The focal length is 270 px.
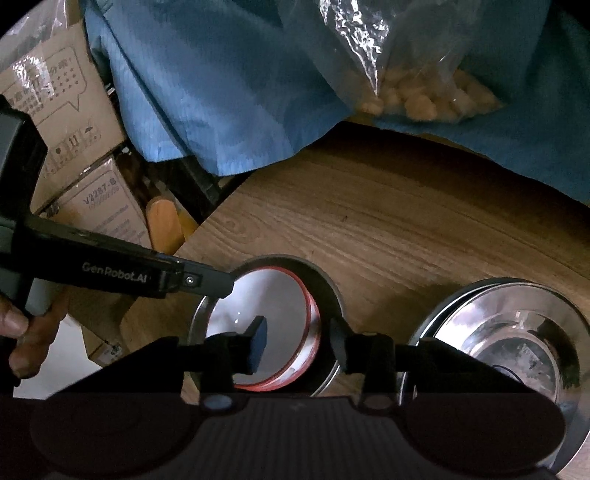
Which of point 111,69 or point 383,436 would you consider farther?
point 111,69

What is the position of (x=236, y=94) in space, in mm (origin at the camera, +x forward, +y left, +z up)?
(288, 71, 189)

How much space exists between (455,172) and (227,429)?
318mm

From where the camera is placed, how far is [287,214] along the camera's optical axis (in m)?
0.312

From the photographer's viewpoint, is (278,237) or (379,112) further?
(278,237)

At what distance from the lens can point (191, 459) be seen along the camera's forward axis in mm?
36

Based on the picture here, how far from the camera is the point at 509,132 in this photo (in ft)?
0.593

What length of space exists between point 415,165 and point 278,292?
22.8cm

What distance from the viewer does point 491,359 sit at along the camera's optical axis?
15.2 cm

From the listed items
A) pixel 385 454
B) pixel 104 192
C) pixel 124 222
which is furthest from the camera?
pixel 124 222

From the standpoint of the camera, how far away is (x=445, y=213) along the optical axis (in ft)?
0.799

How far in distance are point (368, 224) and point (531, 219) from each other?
0.587 feet

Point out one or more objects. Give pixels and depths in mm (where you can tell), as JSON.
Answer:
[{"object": "steel plate", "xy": [333, 291], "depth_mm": 170}, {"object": "red-rimmed white bowl", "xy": [273, 317]}]

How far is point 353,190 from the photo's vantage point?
299mm

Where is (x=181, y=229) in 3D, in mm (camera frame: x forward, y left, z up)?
(392, 172, 34)

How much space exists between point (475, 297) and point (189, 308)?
27.2 centimetres

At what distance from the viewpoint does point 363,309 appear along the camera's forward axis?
0.732 feet

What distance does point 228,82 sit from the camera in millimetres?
273
